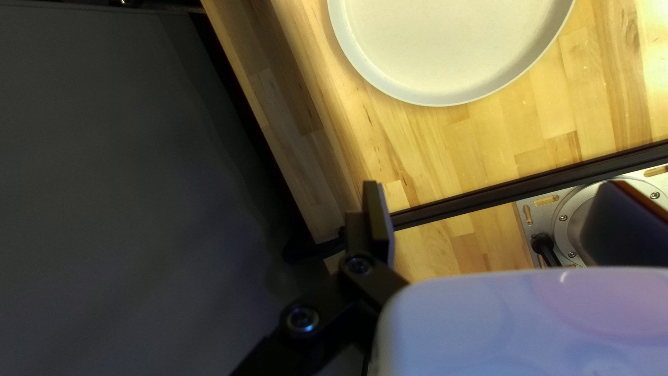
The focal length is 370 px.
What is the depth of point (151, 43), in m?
0.513
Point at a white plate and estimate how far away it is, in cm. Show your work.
Position in the image: (448, 47)
Edges: (344, 53), (543, 53)
Size in the image = 543 - 344 = 199 px
Actual size ≈ 21.4 cm
Depth = focal length × actual size / size in the image = 370 × 21.4 / 199 = 39.8 cm
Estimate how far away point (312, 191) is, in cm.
53.0
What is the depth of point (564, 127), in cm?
43.0
